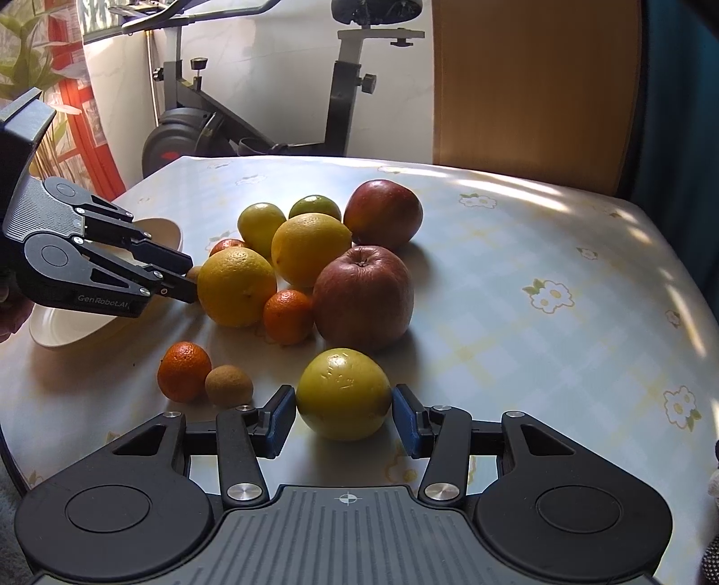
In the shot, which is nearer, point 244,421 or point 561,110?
point 244,421

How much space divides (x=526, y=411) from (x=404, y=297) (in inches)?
3.97

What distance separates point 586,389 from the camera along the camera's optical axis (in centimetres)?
17.4

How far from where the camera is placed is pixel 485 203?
34.5 centimetres

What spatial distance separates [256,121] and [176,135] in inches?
13.58

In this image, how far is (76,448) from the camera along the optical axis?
167 mm

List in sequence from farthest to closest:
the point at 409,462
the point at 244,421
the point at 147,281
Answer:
the point at 147,281, the point at 409,462, the point at 244,421

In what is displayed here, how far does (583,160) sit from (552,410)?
43.6 cm

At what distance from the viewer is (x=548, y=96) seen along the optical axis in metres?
0.334

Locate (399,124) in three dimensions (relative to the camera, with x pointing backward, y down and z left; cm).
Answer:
(-99.0, -64.5, -18.0)

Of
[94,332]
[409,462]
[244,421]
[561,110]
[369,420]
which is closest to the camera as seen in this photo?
[244,421]

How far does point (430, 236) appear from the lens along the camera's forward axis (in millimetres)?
301

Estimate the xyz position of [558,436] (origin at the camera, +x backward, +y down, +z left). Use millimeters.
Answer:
(-72, 32, -56)

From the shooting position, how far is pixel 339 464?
0.163 m

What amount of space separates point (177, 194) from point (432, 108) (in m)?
0.865

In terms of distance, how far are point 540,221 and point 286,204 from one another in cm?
29.1

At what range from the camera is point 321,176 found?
425 millimetres

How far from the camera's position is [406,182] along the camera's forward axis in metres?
0.393

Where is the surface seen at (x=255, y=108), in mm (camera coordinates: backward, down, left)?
(-1073, -795, 346)

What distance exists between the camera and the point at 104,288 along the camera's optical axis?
0.149 metres

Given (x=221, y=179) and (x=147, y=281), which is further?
(x=221, y=179)

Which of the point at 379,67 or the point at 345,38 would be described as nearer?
the point at 345,38

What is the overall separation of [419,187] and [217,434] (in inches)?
14.71
